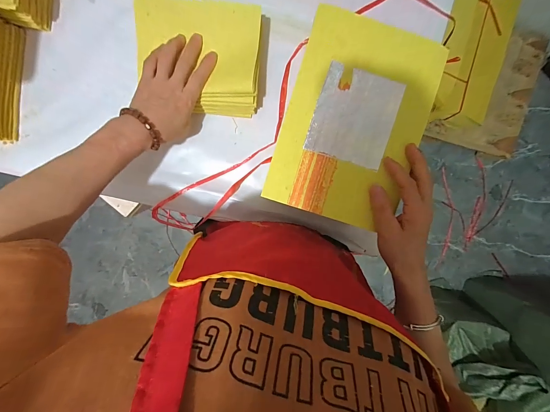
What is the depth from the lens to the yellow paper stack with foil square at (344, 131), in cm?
31.9
